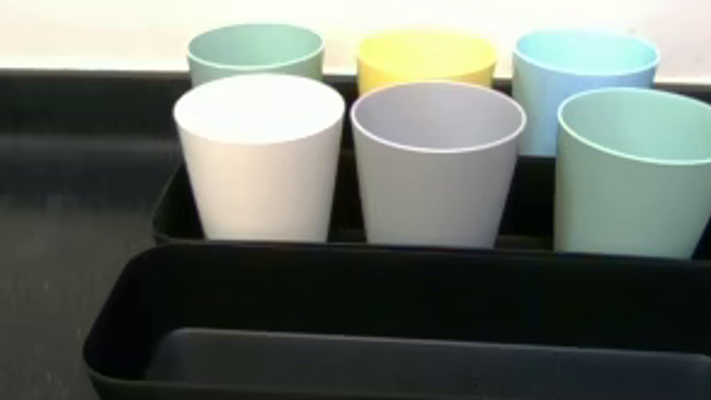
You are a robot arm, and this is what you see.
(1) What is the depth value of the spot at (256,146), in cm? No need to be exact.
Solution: 33 cm
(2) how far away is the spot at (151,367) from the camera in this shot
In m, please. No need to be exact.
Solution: 0.34 m
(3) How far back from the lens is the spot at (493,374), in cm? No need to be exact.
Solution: 34 cm
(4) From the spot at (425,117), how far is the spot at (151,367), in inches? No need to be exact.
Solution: 7 in
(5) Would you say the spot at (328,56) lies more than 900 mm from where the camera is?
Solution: no
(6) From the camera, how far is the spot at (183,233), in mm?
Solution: 394 mm
